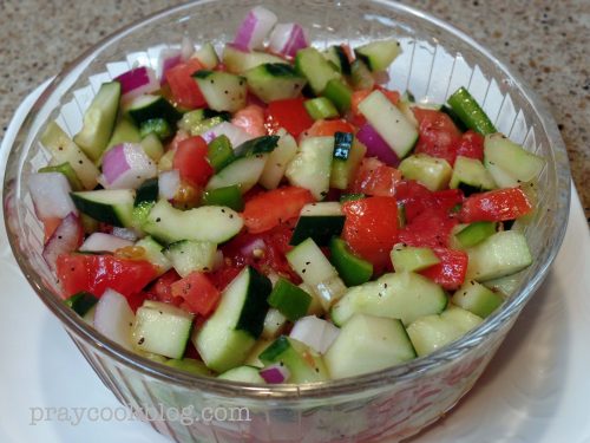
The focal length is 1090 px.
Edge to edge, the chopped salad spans 0.153 m.
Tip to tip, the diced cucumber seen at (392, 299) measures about 0.032 m.
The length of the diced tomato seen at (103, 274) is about 0.029 m.
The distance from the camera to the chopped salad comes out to 0.336 m.
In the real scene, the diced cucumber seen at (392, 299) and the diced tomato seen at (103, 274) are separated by 0.085 m, point to point.
